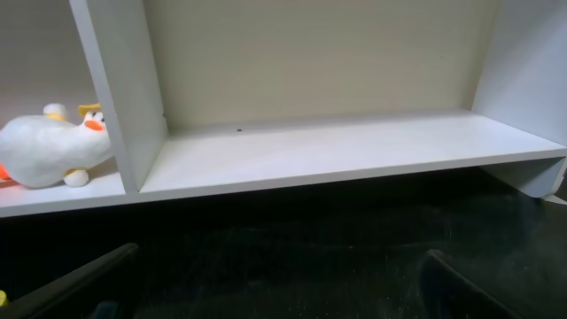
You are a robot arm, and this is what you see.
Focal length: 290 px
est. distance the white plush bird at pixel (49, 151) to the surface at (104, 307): 280mm
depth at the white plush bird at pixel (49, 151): 284mm
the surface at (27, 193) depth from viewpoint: 298mm
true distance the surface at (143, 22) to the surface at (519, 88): 545mm
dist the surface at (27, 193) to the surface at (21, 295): 106mm
